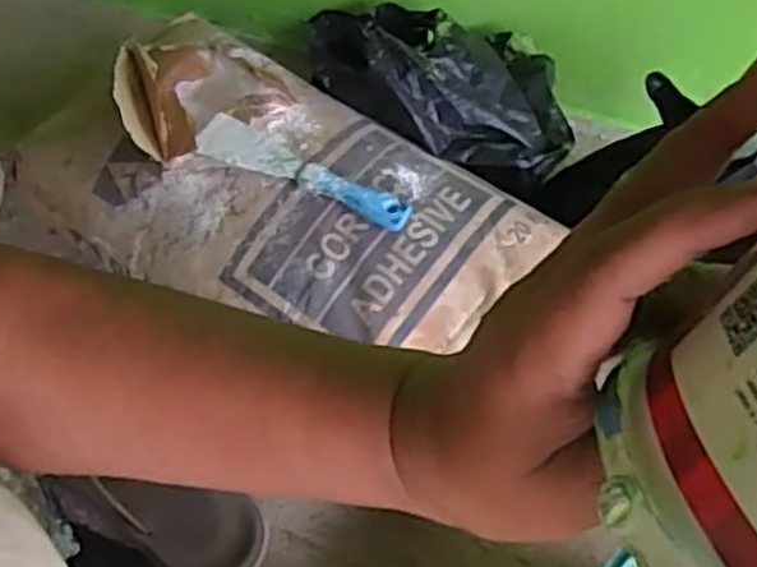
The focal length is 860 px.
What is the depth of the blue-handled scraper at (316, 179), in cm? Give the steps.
Endpoints: (201, 129), (411, 214)
Physical size ≈ 19.5 cm
Size in the image = √((411 - 201)² + (214 - 129)²) = 227 px
Depth = focal length · physical size / size in the image = 860 · 19.5 / 227 = 73.9 cm
